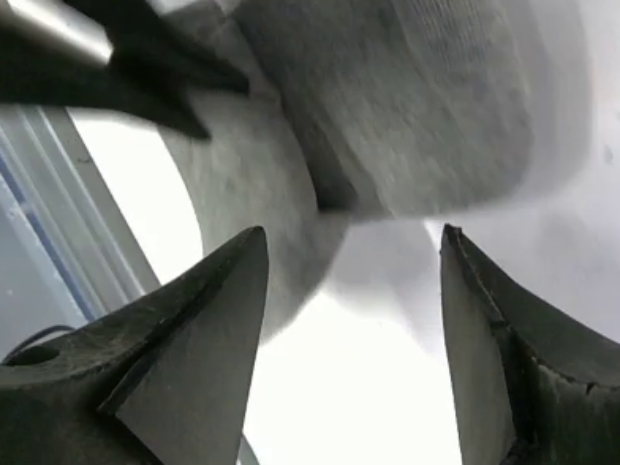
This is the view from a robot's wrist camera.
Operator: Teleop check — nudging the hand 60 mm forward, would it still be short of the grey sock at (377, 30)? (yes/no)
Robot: no
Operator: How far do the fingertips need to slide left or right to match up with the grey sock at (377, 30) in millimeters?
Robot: 6 mm right
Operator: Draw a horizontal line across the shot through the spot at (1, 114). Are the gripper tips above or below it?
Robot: below
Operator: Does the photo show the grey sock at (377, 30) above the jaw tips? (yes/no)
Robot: yes
